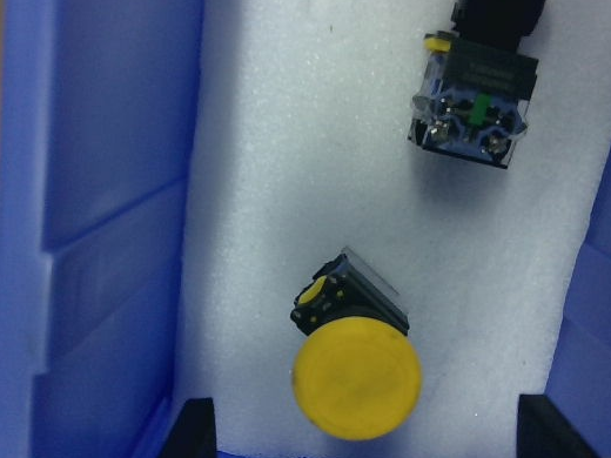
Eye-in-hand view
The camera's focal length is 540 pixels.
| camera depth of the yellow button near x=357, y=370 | 0.159 metres |
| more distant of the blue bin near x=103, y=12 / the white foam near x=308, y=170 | the white foam |
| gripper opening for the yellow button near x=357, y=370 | 0.038 metres |
